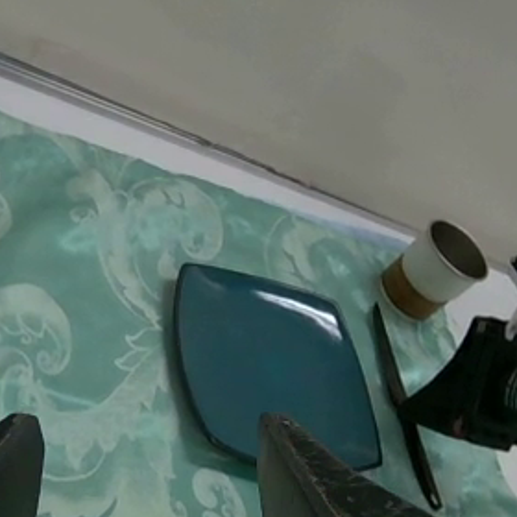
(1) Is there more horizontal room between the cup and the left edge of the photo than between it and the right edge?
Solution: Yes
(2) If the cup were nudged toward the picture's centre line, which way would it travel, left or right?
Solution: Left
